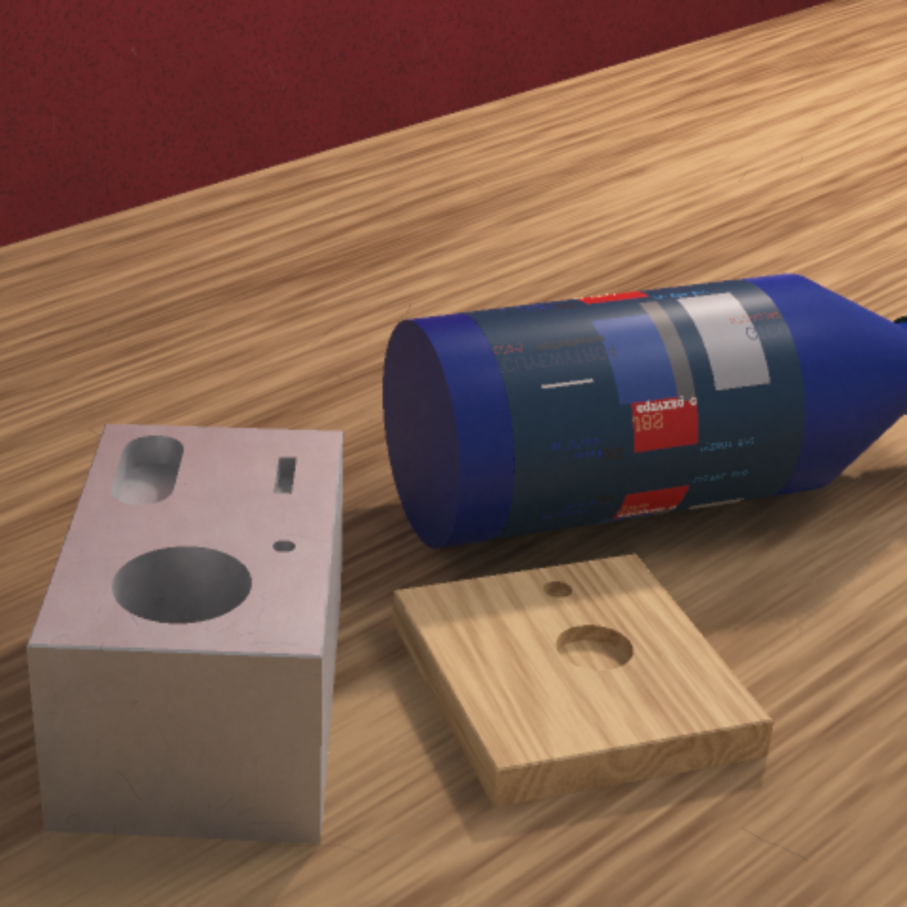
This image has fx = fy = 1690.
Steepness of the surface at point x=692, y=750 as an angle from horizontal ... 90°
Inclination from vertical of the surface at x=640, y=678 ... 90°
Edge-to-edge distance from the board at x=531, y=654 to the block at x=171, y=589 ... 1.4 cm
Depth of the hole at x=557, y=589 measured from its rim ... 0.3 cm
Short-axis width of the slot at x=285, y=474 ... 0.4 cm
